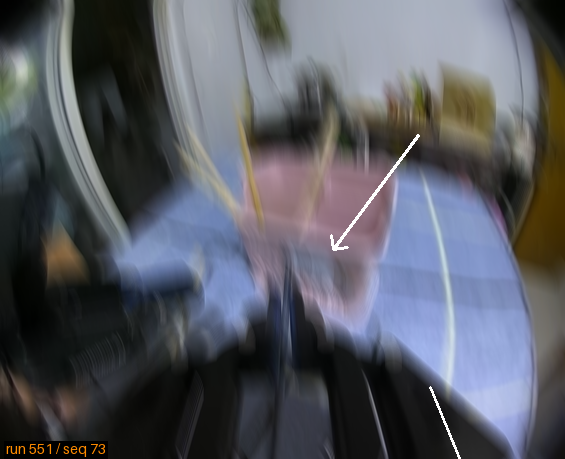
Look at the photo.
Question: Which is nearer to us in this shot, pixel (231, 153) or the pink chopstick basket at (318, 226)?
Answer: For pixel (231, 153) versus the pink chopstick basket at (318, 226), closer to the camera is the pink chopstick basket at (318, 226).

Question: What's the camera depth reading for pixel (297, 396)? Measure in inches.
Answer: The range from the camera to pixel (297, 396) is 6.5 inches.

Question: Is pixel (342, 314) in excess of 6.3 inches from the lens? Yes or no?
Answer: yes

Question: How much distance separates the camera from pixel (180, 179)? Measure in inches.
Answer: The distance between the lens and pixel (180, 179) is 72.5 inches.

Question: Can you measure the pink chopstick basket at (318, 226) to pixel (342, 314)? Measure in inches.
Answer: The 3D distance between the pink chopstick basket at (318, 226) and pixel (342, 314) comes to 3.9 inches.

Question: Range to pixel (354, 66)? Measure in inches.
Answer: Looking through the camera, pixel (354, 66) is about 41.1 inches away.

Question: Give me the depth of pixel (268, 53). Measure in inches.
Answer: From the lens, pixel (268, 53) is about 46.6 inches away.

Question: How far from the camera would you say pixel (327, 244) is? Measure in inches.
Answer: Pixel (327, 244) sits 6.5 inches from the camera.

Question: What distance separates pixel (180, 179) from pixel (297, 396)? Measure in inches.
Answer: The direct distance between pixel (180, 179) and pixel (297, 396) works out to 80.8 inches.

